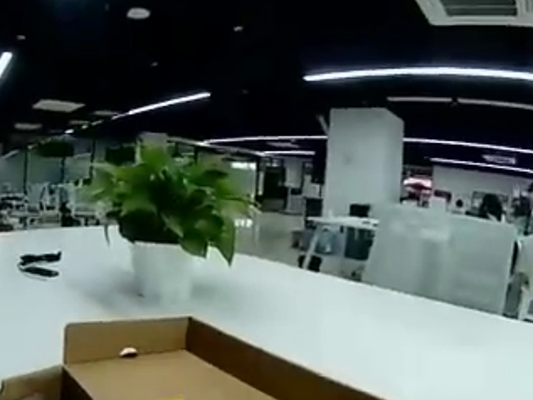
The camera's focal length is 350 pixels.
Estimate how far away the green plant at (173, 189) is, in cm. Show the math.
Actual span ≈ 18.3 cm
Edges: (160, 243), (181, 158)
Span in pixels = √((181 - 160)² + (243 - 158)²) = 88 px
Depth = focal length · actual span / span in pixels = 350 · 18.3 / 88 = 72.8 cm
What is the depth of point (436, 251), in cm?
92.3
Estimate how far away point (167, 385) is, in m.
0.30
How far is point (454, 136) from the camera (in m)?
4.41
